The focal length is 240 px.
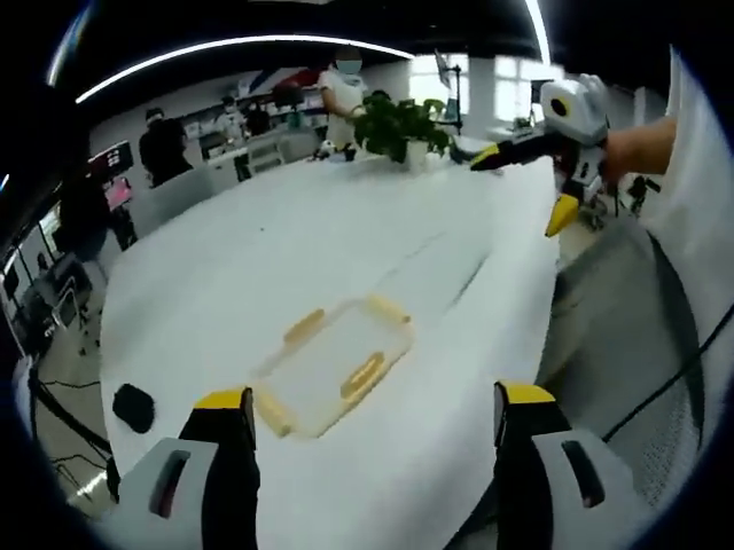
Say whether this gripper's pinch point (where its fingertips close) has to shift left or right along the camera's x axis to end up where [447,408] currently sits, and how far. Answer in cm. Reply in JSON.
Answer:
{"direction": "right", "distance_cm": 7.7}

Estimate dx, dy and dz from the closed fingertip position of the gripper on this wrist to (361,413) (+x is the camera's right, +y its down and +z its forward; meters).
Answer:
(-0.008, 0.084, 0.088)

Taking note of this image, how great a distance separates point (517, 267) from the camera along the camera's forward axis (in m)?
0.366

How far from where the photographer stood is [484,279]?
1.148 ft

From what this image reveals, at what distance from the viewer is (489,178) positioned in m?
0.752

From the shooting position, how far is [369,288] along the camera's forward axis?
353 mm

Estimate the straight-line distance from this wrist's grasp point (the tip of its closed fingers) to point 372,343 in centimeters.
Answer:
15.7

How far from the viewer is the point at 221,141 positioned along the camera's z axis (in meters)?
3.490

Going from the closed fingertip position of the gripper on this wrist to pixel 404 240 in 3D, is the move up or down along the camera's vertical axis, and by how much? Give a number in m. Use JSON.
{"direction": "up", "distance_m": 0.118}

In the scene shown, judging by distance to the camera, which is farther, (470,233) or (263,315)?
(470,233)

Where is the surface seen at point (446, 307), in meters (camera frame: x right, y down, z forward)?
(0.099, 0.042, 0.313)

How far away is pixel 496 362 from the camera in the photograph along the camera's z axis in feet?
0.790

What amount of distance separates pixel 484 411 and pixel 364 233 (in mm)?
378

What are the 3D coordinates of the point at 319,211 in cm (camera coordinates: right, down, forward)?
(-13.1, -15.9, 57.6)

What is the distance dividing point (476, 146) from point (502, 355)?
1.420m

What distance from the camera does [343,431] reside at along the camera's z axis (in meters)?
0.198

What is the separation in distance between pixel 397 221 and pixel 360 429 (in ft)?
1.340

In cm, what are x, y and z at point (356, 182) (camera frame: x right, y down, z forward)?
(-5.3, -29.6, 73.4)

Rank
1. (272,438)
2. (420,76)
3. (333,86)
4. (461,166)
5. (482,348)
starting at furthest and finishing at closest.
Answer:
(420,76)
(333,86)
(461,166)
(482,348)
(272,438)

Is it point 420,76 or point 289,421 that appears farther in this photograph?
point 420,76

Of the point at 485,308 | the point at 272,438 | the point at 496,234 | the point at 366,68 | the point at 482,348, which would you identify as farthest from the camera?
the point at 366,68

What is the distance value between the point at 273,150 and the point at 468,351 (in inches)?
118.99

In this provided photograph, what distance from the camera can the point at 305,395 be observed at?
22.8 centimetres

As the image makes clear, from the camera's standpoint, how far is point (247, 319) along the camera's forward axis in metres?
0.316

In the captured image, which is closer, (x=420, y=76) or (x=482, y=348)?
(x=482, y=348)

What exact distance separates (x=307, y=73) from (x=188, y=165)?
4.394 meters

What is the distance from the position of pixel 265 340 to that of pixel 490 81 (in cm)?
547.7
